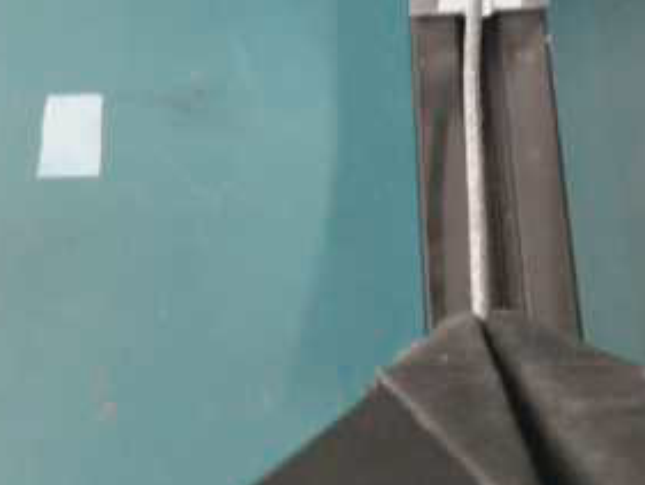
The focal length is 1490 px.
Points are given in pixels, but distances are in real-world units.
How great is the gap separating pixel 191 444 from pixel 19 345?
0.113 ft

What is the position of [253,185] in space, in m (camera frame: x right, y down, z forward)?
(-0.012, -0.010, 0.253)

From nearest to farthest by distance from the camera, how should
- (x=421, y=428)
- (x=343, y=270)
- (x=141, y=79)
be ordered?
1. (x=421, y=428)
2. (x=343, y=270)
3. (x=141, y=79)

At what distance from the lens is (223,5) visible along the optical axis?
277 mm

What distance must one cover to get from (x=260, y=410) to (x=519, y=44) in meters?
0.067

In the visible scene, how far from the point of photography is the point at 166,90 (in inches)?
10.49

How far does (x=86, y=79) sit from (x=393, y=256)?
6.8cm

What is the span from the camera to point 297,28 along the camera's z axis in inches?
10.71

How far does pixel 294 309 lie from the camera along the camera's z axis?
0.238m

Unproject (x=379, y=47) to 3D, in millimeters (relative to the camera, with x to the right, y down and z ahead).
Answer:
(10, -35, 268)

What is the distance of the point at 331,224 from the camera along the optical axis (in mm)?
247

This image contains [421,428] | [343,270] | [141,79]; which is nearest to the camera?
[421,428]

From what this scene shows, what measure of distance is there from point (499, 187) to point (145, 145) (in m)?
0.078

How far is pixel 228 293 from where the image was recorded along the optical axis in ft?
0.790

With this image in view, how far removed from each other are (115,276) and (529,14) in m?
0.079

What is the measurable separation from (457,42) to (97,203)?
0.072 meters

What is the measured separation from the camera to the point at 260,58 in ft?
0.881

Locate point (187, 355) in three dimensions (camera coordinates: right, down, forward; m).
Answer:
(-0.021, 0.018, 0.235)

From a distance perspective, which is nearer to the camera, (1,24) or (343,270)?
(343,270)

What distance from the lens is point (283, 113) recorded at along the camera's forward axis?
261mm

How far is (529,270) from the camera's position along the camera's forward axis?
0.635 feet

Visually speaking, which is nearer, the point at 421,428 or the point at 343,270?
the point at 421,428

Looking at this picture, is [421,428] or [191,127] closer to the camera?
[421,428]
